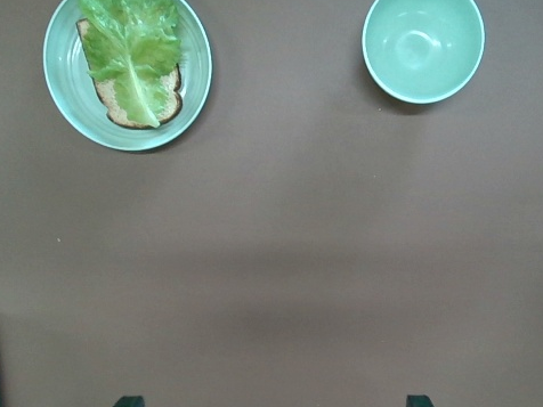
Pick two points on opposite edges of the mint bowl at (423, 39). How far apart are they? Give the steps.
Actual size ≈ 13.7 cm
Opposite edges: (362, 39), (484, 39)
Apparent size = 484 − 362 = 122 px
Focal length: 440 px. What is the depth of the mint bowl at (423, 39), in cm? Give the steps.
Distance = focal length × actual size / apparent size = 440 × 13.7 / 122 = 49.4 cm
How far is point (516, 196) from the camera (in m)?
0.559
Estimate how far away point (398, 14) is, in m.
0.510
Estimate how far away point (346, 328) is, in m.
0.589
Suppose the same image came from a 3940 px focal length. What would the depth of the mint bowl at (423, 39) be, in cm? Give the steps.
Distance = focal length × actual size / apparent size = 3940 × 13.7 / 122 = 442.4 cm
